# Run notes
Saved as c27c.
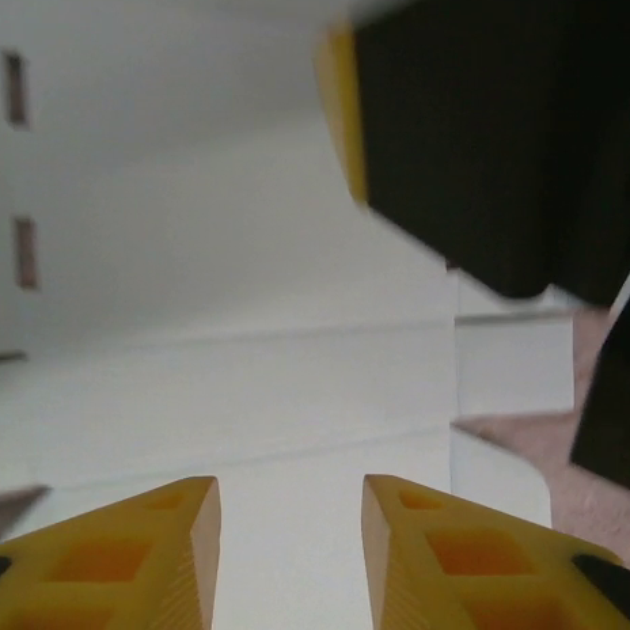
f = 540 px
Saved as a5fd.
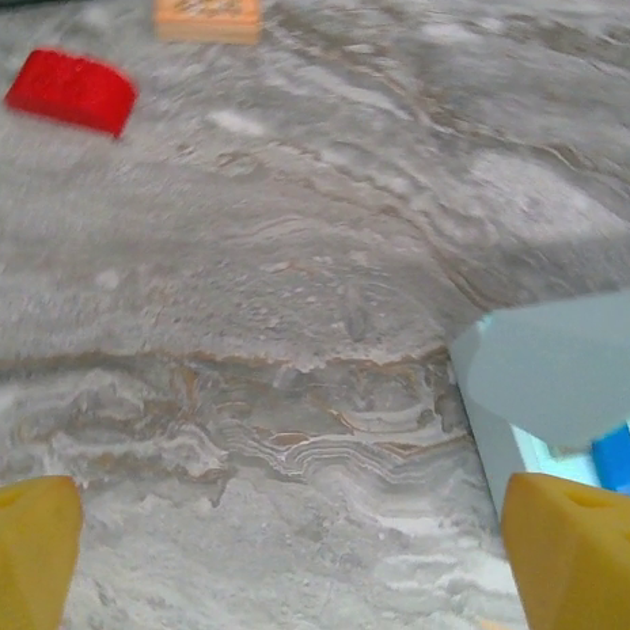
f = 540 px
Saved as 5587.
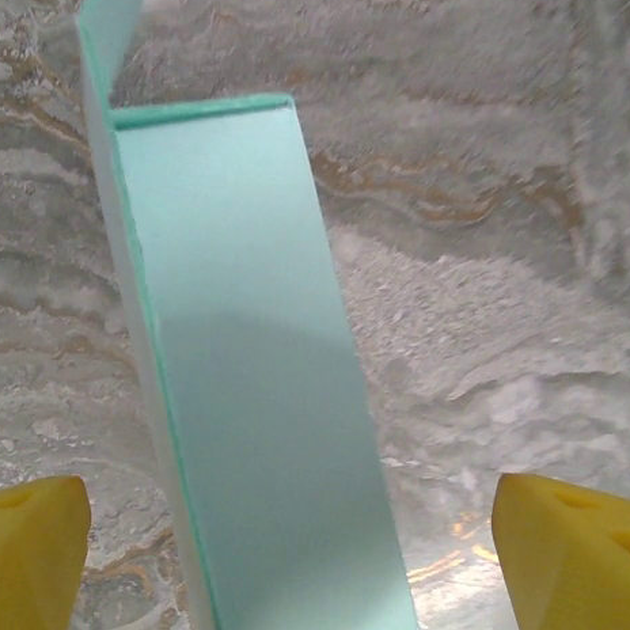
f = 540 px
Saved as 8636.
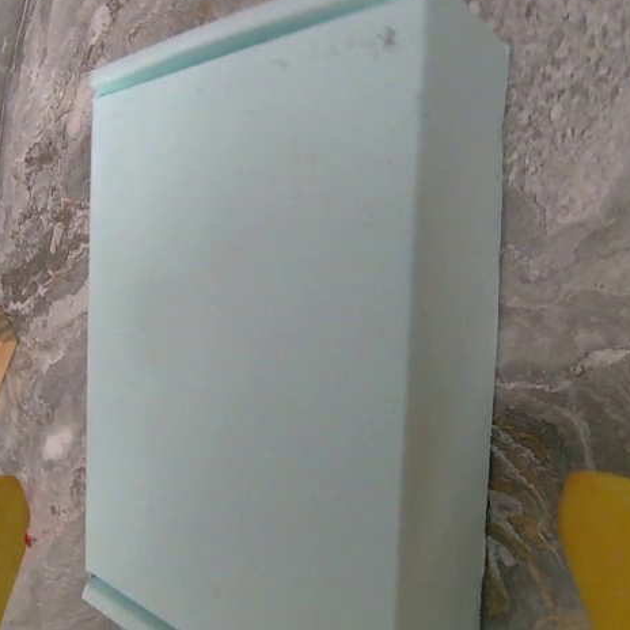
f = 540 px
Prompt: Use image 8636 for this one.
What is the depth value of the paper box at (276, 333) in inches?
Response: 4.3

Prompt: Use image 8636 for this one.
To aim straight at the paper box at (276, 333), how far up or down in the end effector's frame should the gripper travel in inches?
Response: up: 0.8

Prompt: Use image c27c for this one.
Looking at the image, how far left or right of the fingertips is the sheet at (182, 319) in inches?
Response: left: 1.3

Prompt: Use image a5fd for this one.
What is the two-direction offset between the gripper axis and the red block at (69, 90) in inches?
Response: left: 4.5, up: 2.2

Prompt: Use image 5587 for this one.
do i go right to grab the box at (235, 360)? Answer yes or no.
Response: no

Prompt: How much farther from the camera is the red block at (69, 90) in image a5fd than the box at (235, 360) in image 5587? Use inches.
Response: 6.6

